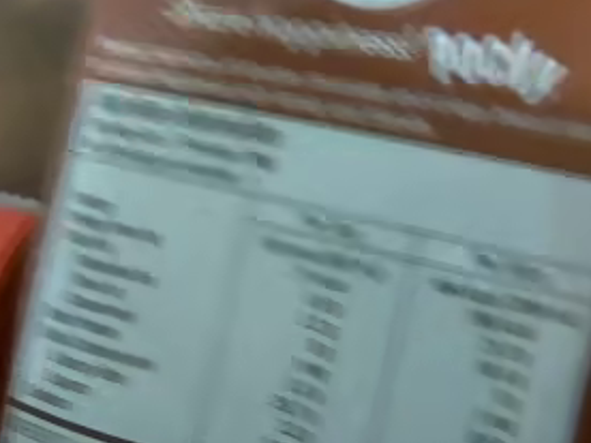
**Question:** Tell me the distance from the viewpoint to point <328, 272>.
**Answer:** around 85 mm

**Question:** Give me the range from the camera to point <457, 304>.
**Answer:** around 82 mm

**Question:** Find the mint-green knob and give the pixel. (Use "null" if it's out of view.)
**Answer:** null

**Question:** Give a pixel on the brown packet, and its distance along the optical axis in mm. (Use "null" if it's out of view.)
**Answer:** <354, 238>, 85 mm

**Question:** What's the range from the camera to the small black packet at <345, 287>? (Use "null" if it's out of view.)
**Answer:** null

